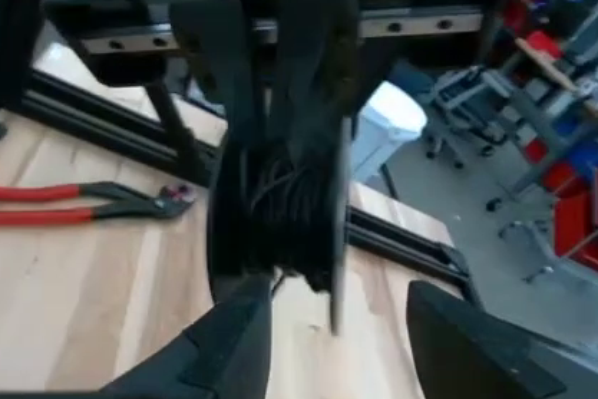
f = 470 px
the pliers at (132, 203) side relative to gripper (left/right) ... left
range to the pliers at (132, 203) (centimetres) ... 51
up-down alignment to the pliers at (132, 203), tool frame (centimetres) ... down by 11
